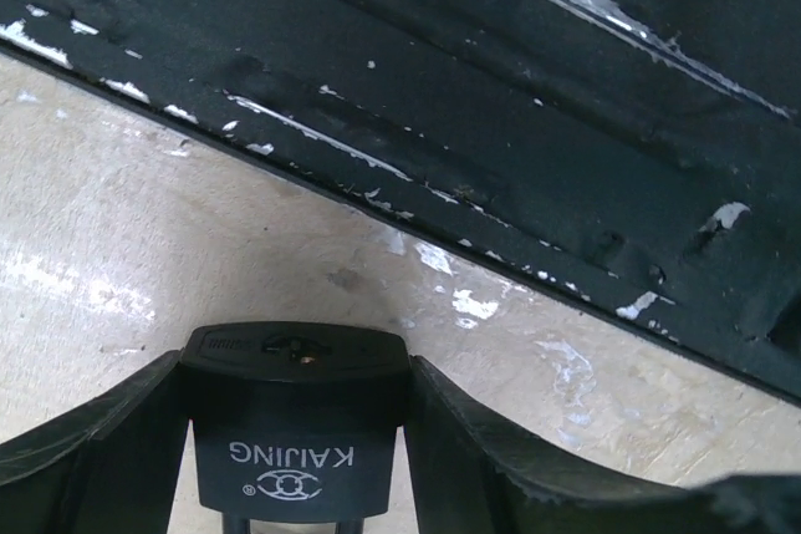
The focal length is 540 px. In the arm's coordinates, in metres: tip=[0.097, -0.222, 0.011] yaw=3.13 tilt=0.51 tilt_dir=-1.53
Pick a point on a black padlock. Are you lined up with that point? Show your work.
Black padlock: at (296, 386)
Going straight down, the gripper lands at: (296, 366)
Offset right in the image ~ 0.001 m
Offset up in the image ~ 0.007 m (measured parallel to the ground, though from here the point appears below the landing spot)
Image right, in the arm's axes = (cos(yaw), sin(yaw)) = (cos(3.13), sin(3.13)) = (-1.000, 0.012)
Image up, in the arm's axes = (-sin(yaw), cos(yaw)) = (-0.012, -1.000)
Move = offset right * image right + offset up * image up = 0.001 * (-1.000, 0.012) + 0.007 * (-0.012, -1.000) = (-0.001, -0.007) m
Goal = tip + move = (0.097, -0.222) + (-0.001, -0.007) = (0.096, -0.229) m
Distance to move = sqrt((-0.001)**2 + (-0.007)**2) = 0.007 m
Lined up (within 0.02 m)? 0.007 < 0.02, so yes
